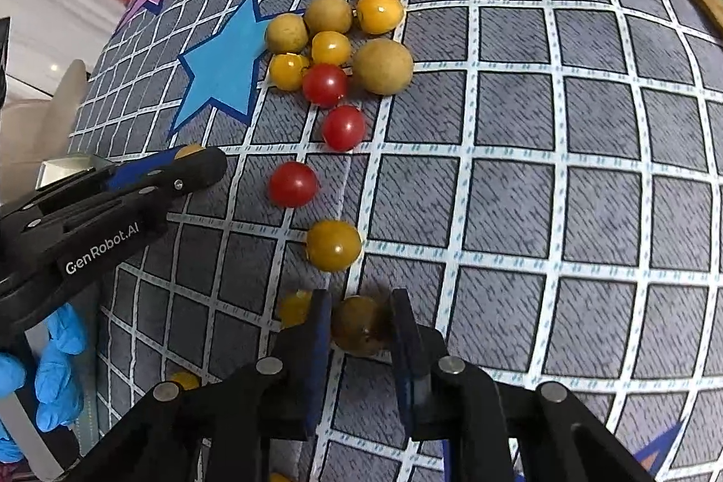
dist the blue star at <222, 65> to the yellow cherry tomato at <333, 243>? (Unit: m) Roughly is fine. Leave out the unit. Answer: 0.17
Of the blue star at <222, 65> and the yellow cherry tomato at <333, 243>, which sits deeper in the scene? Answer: blue star
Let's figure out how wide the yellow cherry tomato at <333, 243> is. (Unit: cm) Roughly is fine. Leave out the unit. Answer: 2
